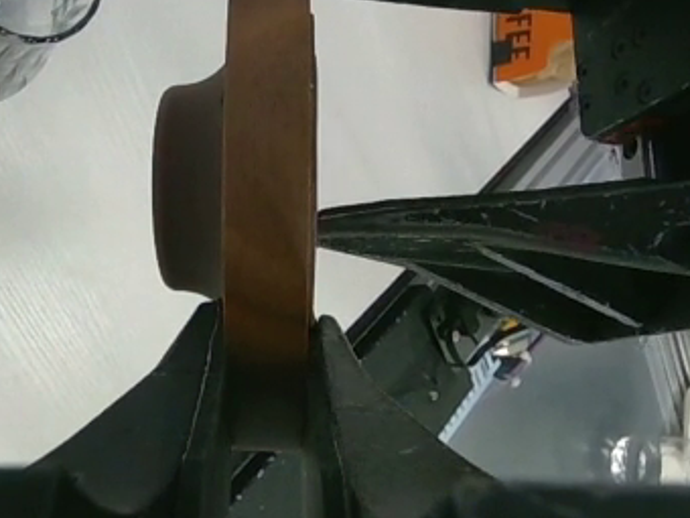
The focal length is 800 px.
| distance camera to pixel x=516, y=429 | 80.1 centimetres |
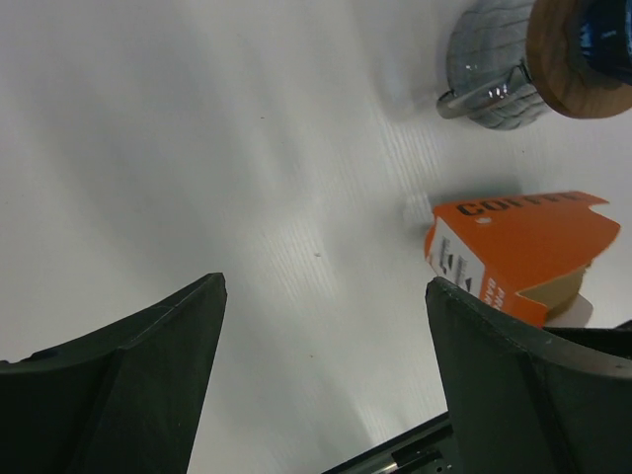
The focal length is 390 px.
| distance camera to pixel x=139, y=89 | 27.9 centimetres |
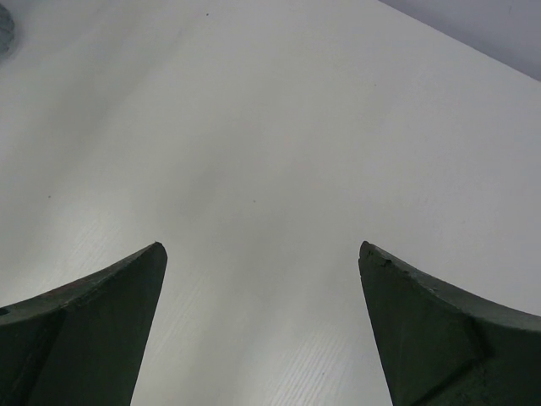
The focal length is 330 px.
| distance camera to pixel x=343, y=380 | 34.9 centimetres |
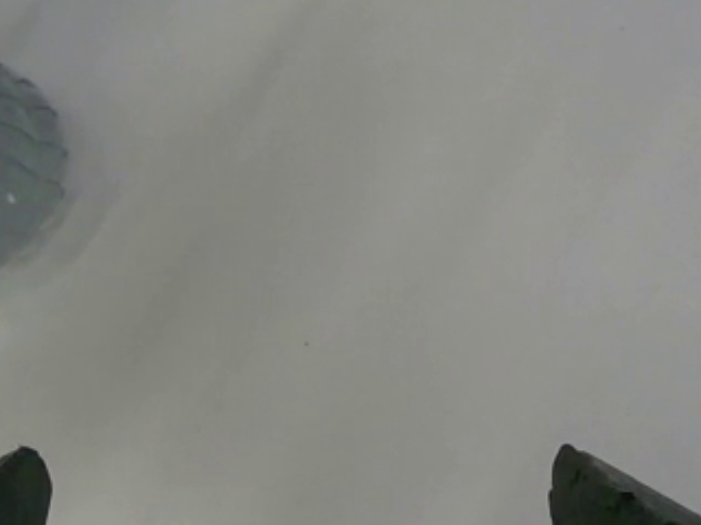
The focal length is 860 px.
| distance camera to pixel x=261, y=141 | 42.9 centimetres |
